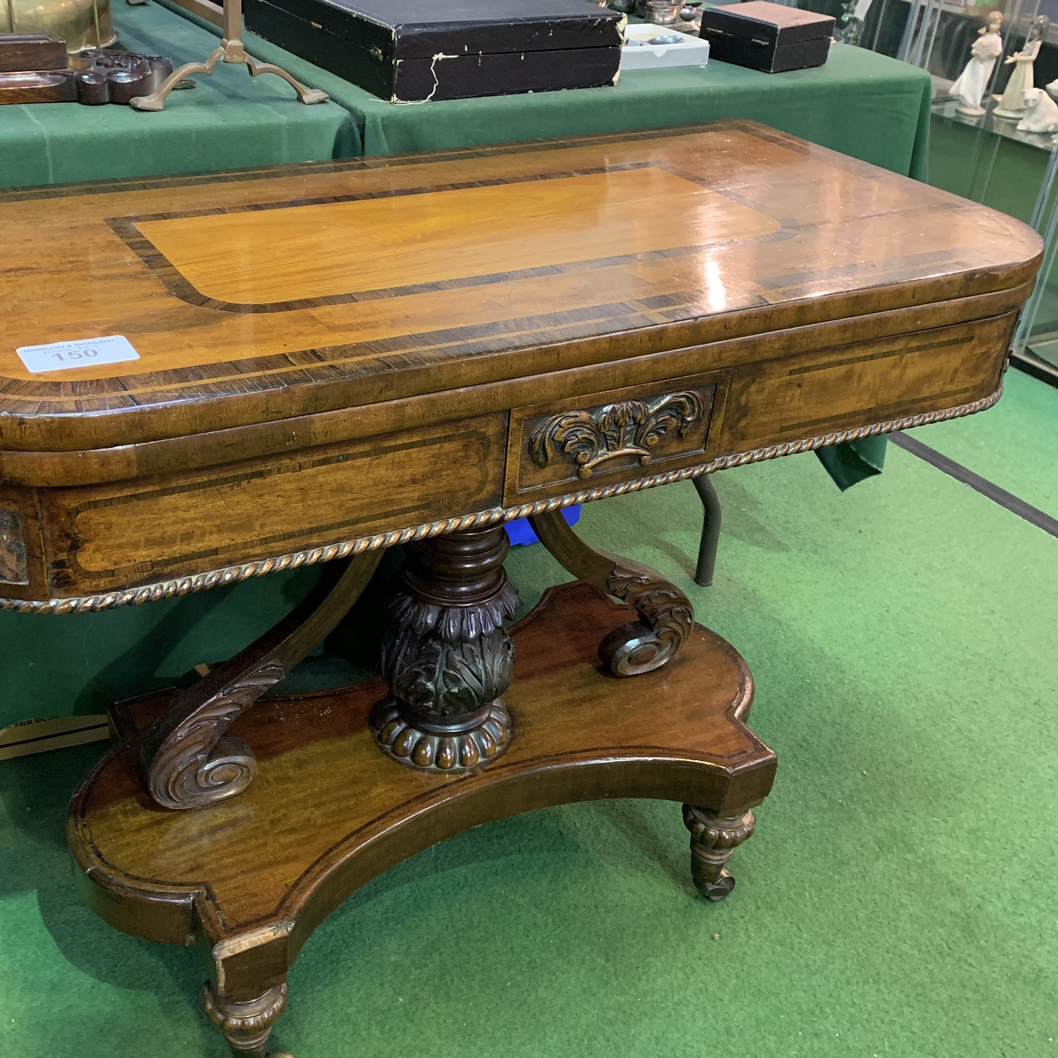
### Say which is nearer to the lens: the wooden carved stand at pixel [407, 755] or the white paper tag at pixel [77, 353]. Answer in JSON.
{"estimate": "white paper tag"}

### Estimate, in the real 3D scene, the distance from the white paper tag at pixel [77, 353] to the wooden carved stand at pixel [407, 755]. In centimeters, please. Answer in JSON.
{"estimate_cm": 60.6}

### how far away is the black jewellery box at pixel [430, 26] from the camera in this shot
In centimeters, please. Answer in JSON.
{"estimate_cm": 186.5}

